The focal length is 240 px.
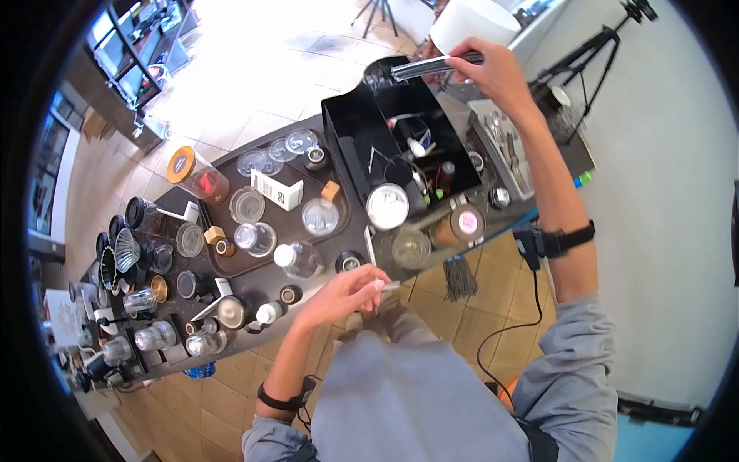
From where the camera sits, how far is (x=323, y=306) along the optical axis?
331 mm

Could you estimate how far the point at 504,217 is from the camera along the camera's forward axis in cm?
81.7

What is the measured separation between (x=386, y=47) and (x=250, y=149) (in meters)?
2.153

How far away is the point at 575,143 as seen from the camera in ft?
3.572

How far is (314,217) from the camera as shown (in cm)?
61.2

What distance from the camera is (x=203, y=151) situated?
1429 millimetres

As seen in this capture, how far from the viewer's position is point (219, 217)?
0.580m

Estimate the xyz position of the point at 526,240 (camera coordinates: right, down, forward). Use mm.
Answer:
(201, 9, 306)

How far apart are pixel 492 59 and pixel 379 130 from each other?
51.0 centimetres

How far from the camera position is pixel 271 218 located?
2.001 feet

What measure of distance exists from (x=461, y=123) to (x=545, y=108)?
2.233 feet

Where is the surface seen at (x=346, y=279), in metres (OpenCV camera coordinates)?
(-0.065, 0.068, 0.350)

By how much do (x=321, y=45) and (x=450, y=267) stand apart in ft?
8.286

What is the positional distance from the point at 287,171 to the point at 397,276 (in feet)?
1.448

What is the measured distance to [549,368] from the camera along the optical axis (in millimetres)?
194

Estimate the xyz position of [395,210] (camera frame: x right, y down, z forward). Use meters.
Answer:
(0.014, -0.055, 0.564)

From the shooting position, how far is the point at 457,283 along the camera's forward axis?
5.243 feet
